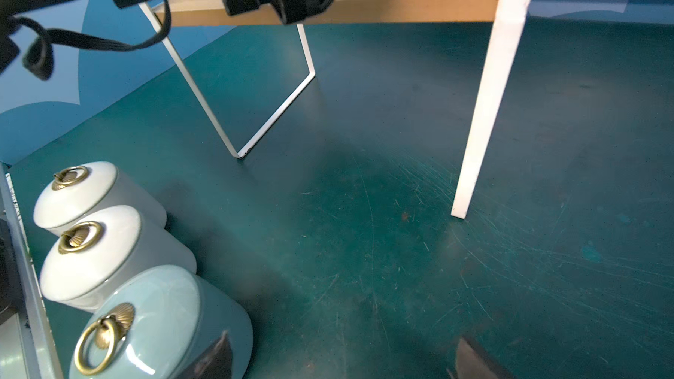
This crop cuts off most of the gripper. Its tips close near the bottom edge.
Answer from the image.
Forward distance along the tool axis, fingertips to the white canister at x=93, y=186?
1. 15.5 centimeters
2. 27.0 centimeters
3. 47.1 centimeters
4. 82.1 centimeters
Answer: 1.
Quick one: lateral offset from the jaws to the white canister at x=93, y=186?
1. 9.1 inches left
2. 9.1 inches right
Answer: 1.
